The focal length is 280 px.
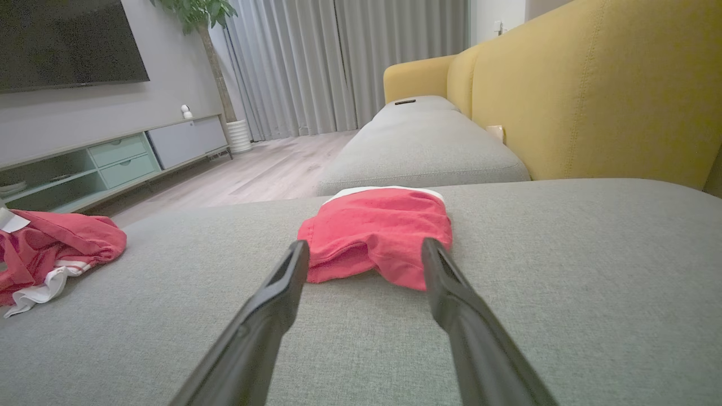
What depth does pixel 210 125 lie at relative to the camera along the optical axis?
2.83 m

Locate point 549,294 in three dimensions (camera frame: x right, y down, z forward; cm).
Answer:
(15.5, 5.7, 22.7)

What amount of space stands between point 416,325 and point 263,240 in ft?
0.80

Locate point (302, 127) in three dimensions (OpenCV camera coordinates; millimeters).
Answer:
(-855, -1425, 4034)

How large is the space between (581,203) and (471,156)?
1.263 ft

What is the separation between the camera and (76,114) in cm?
197.7

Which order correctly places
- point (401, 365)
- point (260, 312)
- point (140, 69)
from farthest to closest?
point (140, 69), point (401, 365), point (260, 312)

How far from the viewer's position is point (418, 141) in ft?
2.78

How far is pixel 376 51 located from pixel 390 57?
18.9cm

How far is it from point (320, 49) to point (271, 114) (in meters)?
1.13

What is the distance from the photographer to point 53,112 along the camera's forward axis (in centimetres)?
182.6

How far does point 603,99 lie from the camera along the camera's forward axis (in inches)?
19.72

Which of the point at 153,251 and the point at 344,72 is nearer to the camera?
the point at 153,251

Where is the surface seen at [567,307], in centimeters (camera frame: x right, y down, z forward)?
(16.2, 6.4, 21.4)

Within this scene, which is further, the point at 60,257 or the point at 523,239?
the point at 60,257

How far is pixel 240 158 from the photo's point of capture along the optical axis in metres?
3.19

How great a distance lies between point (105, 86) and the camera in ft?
7.15

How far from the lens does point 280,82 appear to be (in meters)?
3.79

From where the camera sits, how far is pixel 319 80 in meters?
3.69

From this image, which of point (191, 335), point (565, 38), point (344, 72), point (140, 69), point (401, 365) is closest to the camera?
point (401, 365)

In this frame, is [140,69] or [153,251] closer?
[153,251]

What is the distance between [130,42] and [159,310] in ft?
10.31

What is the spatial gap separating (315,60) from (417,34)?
4.288 ft
